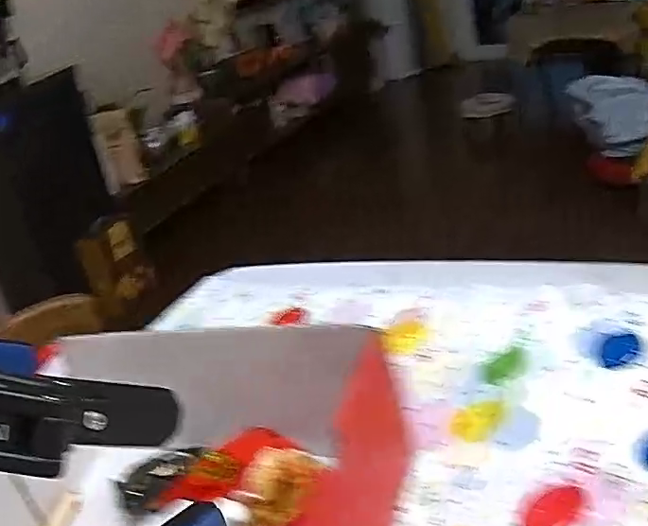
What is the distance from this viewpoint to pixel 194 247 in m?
2.857

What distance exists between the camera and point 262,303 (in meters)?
0.729

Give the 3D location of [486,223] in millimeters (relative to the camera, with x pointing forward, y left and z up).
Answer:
(2423, -561, 141)

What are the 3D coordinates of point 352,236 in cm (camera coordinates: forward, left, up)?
(259.3, -10.2, 9.5)

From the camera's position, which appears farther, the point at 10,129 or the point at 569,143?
the point at 569,143

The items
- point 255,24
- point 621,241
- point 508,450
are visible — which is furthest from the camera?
point 255,24

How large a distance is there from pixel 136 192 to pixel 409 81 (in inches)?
97.13

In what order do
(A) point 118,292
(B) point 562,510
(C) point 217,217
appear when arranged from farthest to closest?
(C) point 217,217 → (A) point 118,292 → (B) point 562,510

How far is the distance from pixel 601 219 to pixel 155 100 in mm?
2049

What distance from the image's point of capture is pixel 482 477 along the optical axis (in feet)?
1.417

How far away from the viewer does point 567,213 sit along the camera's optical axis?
7.707 ft

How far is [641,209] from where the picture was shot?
219.3 cm

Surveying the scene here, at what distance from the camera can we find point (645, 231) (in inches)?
82.93

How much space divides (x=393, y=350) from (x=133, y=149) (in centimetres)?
232.6

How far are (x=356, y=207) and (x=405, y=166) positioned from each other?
0.430 m

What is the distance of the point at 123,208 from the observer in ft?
8.482

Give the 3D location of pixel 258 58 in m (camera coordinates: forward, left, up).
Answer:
(3.615, 0.362, 1.072)

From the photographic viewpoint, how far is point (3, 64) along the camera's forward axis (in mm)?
2356

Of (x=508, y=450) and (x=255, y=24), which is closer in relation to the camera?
(x=508, y=450)

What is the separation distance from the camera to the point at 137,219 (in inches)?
106.24

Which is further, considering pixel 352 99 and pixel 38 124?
pixel 352 99

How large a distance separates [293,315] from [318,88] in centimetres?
343.4

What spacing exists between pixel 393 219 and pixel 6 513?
7.406 feet
